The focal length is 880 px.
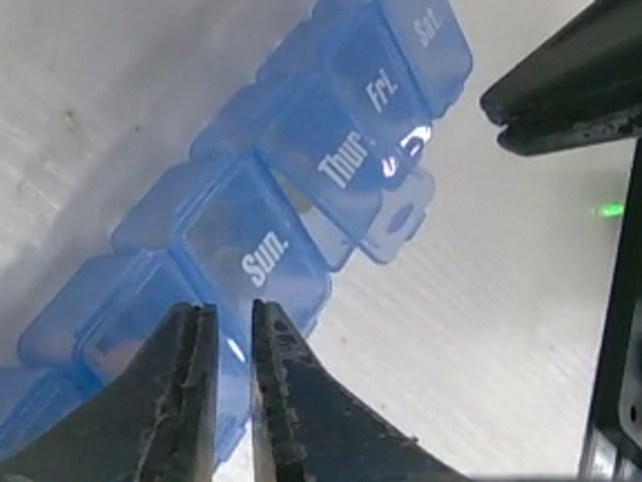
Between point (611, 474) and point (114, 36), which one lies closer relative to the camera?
point (114, 36)

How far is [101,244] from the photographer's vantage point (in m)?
0.168

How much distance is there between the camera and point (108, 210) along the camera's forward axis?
169 millimetres

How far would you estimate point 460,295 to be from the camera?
0.268m

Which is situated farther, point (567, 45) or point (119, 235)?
point (119, 235)

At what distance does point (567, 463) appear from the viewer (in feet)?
1.043

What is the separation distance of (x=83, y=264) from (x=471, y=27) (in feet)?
0.545

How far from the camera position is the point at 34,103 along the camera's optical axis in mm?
157

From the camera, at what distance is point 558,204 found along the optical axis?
0.322m

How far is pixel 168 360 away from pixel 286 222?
2.66 inches

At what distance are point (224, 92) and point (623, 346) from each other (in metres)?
0.216

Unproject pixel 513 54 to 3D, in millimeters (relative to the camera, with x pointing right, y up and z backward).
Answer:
(65, 63, -303)

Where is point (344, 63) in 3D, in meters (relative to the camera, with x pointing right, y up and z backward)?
(0.005, 0.039, -0.192)

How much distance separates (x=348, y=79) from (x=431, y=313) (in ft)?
0.290

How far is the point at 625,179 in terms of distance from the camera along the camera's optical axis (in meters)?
0.370

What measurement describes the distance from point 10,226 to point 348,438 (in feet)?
0.294

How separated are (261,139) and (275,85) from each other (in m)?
0.022

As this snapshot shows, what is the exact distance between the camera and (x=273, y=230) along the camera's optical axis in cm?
17.1

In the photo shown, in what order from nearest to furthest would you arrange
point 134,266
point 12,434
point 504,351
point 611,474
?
1. point 12,434
2. point 134,266
3. point 504,351
4. point 611,474

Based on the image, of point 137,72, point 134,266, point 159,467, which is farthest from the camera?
point 137,72

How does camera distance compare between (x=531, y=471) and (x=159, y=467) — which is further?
(x=531, y=471)

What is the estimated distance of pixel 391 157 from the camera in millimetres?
195

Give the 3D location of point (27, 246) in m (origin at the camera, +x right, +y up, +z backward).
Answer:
(-0.053, -0.001, -0.155)
